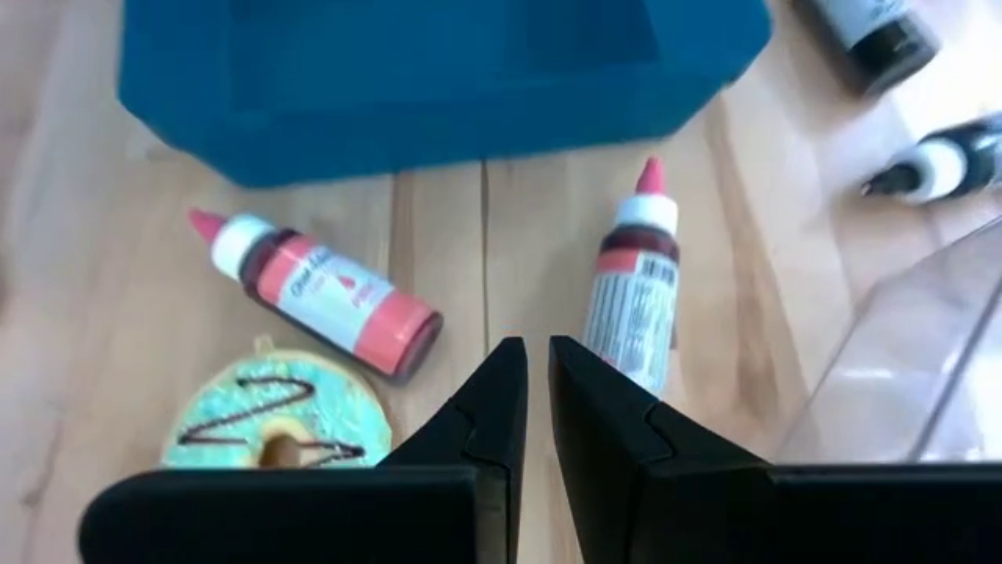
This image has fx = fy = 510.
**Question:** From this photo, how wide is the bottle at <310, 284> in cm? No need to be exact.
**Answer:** 3 centimeters.

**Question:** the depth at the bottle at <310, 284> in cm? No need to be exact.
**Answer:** 20 centimeters.

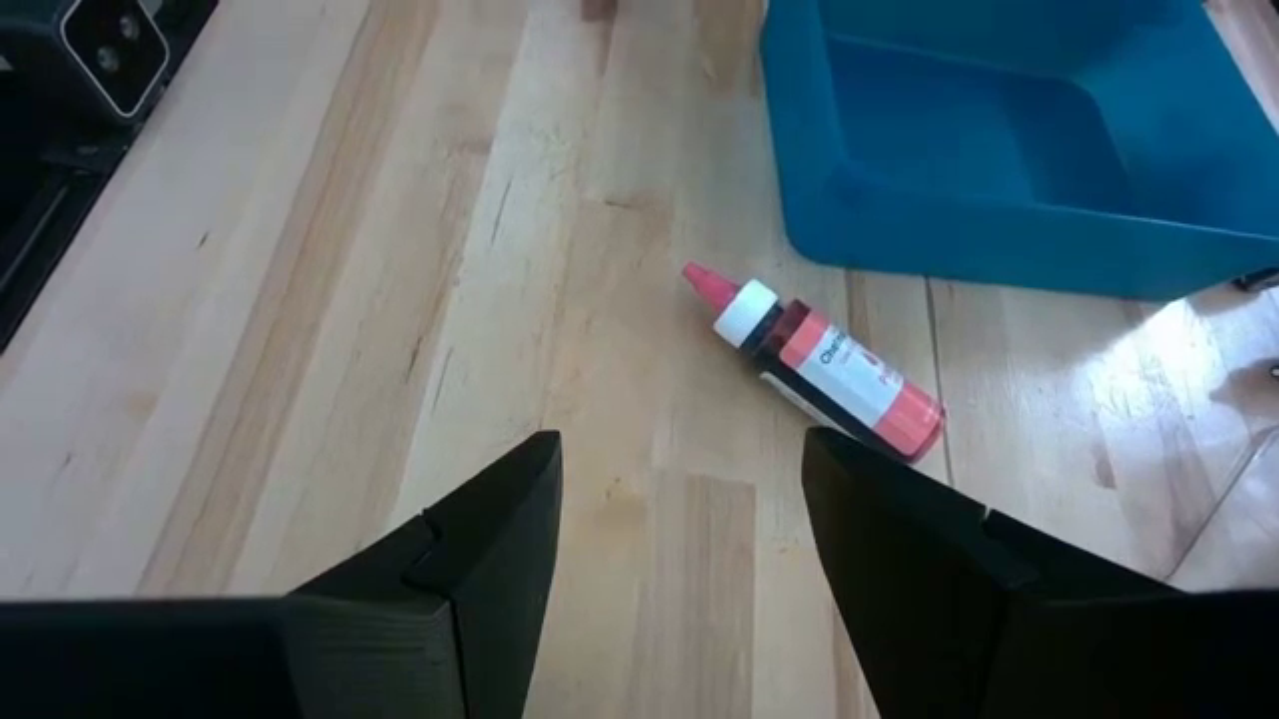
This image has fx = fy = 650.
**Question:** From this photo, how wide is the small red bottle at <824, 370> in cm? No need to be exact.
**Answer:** 3 centimeters.

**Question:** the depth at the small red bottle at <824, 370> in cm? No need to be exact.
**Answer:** 25 centimeters.

